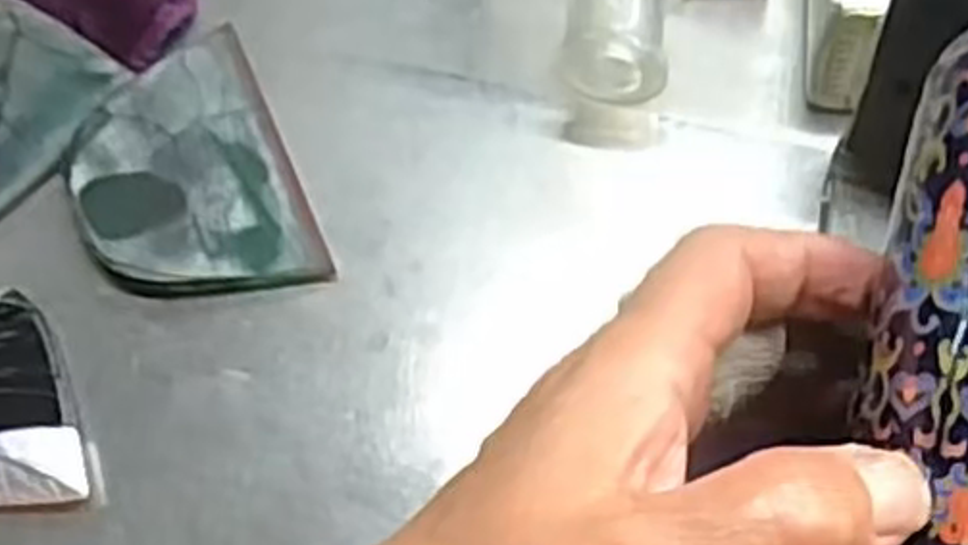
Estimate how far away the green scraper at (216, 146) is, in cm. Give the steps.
Opposite edges: (193, 35), (302, 286)
Real size ≈ 7.7 cm
Size in the image = √((302 - 193)² + (286 - 35)²) = 274 px
Focal length ≈ 1270 px
Distance = focal length × real size / size in the image = 1270 × 7.7 / 274 = 35.7 cm
